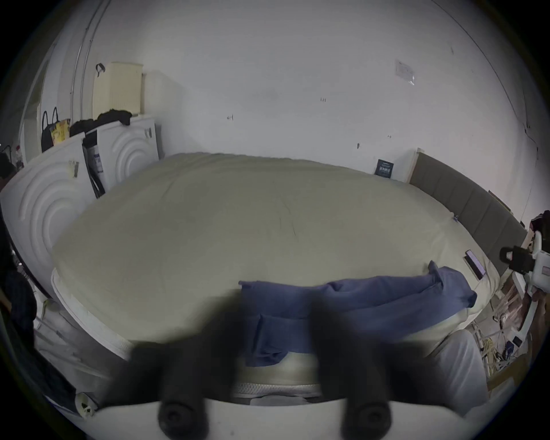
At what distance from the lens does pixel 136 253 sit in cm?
32.5

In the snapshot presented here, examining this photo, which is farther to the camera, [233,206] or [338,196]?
[338,196]

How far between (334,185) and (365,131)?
0.686 meters

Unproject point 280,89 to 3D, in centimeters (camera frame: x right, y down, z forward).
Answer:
(3.3, -89.8, 87.7)

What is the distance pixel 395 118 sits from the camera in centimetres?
89.9

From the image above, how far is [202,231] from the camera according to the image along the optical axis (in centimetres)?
42.5

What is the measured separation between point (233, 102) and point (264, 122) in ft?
0.887

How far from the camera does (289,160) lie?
107.7cm

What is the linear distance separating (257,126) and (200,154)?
478 mm

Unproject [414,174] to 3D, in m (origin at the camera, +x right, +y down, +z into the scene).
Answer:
(1.197, -0.394, 1.028)

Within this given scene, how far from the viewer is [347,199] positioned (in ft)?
2.140

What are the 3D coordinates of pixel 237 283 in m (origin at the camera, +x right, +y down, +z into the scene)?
(-0.077, 0.127, 0.307)

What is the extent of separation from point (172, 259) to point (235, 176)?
52.4 centimetres

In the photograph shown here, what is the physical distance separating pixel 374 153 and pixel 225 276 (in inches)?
54.01

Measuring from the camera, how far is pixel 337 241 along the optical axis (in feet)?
1.426

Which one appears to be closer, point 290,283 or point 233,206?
point 290,283

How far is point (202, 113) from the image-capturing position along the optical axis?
0.969 meters

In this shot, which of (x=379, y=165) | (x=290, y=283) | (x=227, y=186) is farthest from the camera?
(x=379, y=165)

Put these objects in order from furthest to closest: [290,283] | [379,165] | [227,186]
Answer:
[379,165] > [227,186] > [290,283]

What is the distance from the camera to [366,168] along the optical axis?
1175 mm

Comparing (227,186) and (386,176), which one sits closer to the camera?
(227,186)

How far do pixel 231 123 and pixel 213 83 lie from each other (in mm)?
359

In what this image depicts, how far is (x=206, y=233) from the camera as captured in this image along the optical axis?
0.420m
